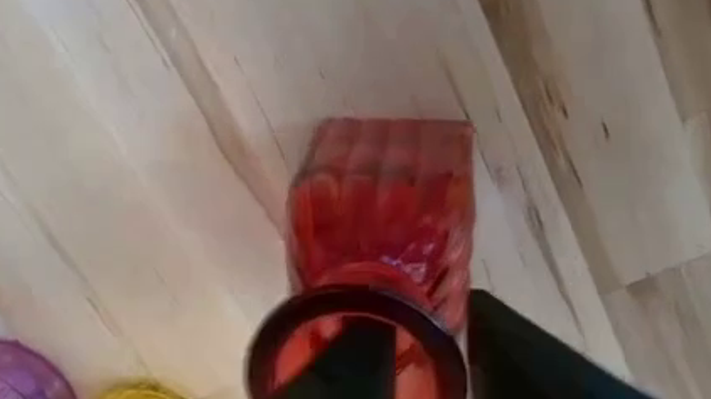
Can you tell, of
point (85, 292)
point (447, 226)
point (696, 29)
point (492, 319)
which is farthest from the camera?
point (85, 292)

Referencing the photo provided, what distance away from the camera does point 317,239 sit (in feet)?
0.394

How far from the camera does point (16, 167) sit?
20.6 centimetres

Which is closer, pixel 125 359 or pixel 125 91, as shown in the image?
pixel 125 91

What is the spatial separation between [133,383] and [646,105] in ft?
0.733

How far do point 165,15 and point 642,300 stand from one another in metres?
0.193

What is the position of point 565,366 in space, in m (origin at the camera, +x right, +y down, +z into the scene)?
(0.028, 0.022, 0.071)

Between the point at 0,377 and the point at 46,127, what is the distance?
0.101m

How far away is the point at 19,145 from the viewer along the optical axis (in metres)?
0.203

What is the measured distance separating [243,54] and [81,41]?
5.5 cm

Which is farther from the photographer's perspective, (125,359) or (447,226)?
(125,359)

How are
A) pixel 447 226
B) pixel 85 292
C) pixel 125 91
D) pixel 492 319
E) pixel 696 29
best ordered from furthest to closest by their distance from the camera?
pixel 85 292, pixel 125 91, pixel 696 29, pixel 447 226, pixel 492 319

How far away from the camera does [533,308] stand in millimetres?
199

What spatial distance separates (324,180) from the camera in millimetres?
128

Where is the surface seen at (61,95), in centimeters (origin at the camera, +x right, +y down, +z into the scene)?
(-10.2, -3.6, 19.5)

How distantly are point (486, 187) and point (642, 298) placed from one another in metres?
0.072

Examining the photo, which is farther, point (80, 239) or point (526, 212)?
point (80, 239)

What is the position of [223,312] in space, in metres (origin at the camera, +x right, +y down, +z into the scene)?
(-0.051, 0.044, 0.215)

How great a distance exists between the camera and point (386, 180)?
12.6 cm

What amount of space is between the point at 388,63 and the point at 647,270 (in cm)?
11.7

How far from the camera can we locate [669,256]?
187mm

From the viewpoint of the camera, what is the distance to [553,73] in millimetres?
174

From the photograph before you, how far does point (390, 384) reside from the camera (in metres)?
0.080
